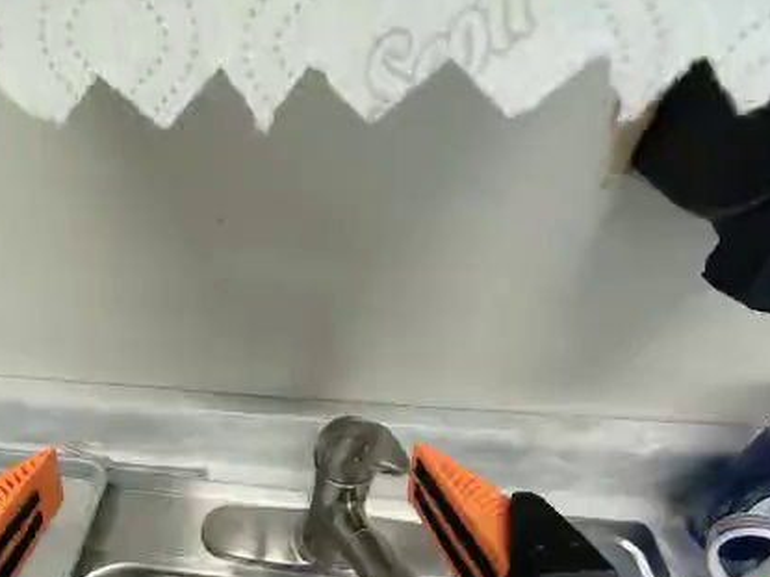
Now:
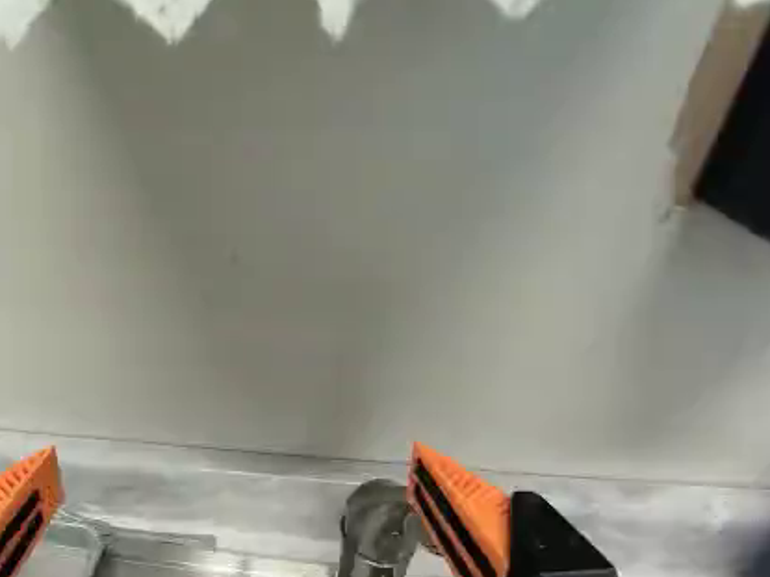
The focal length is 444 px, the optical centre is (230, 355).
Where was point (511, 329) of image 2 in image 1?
[467, 283]
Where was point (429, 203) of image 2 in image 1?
[393, 170]
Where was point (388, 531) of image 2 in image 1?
[351, 458]
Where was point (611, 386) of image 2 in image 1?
[555, 333]
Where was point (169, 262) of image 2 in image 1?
[158, 224]
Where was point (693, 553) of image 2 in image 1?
[625, 478]
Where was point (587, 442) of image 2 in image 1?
[535, 382]
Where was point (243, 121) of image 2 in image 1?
[223, 94]
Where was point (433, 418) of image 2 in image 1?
[399, 362]
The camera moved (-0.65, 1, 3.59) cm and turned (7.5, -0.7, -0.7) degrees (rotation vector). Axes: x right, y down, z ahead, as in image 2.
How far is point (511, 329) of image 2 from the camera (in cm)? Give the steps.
Same point in image 1: (467, 283)
Lens distortion: small
With the camera's turn undone = (467, 283) rotated by (-7.5, 0.7, 0.7) degrees = (472, 344)
Shift in x = 472 − 511 = -39 px
Pixels from centre = 472 − 230 = 242 px
Depth = (focal length × move right − pixels from centre × move ahead) ÷ shift = (444 × (-0.65) − 242 × 3.59) ÷ (-39) = (-288.6 − 868.78) ÷ (-39) = -1157.38 ÷ (-39) = 29.7 cm
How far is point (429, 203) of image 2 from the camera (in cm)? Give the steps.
Same point in image 1: (393, 170)
Lens distortion: small
With the camera's turn undone = (393, 170) rotated by (-7.5, 0.7, 0.7) degrees = (394, 236)
Shift in x = 394 − 429 = -35 px
Pixels from centre = 394 − 230 = 164 px
Depth = (focal length × move right − pixels from centre × move ahead) ÷ shift = (444 × (-0.65) − 164 × 3.59) ÷ (-35) = (-288.6 − 588.76) ÷ (-35) = -877.36 ÷ (-35) = 25.1 cm
